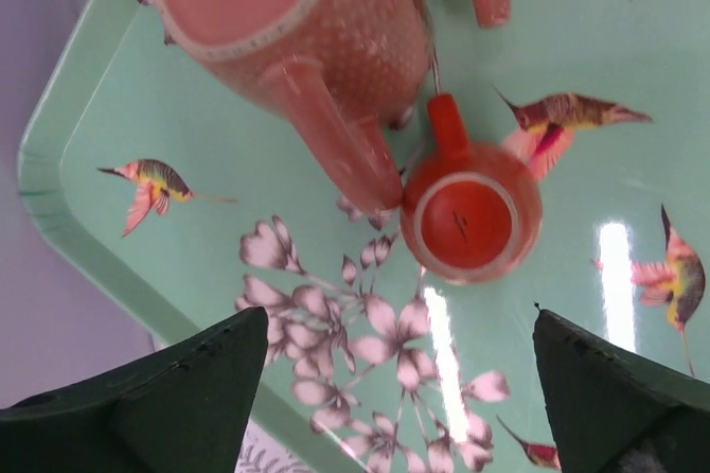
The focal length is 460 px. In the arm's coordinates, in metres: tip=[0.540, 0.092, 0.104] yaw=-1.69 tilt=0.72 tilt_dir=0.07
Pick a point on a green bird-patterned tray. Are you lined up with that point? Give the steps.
Green bird-patterned tray: at (690, 259)
Where the gripper would land if lowered vertically: (426, 270)
Offset right in the picture ≈ 0.122 m
Offset up in the picture ≈ 0.010 m
Picture right, in the arm's axes = (cos(yaw), sin(yaw)) = (cos(-1.69), sin(-1.69)) = (-0.119, -0.993)
Picture up, in the arm's axes = (-sin(yaw), cos(yaw)) = (0.993, -0.119)
Move = offset right · picture right + offset up · picture up = 0.122 · (-0.119, -0.993) + 0.010 · (0.993, -0.119) = (-0.005, -0.122) m
New position = tip + move = (0.540, 0.092) + (-0.005, -0.122) = (0.535, -0.030) m
Distance to move = √((-0.005)² + (-0.122)²) = 0.122 m
Lined up (within 0.02 m)? 0.122 ≥ 0.02, so no
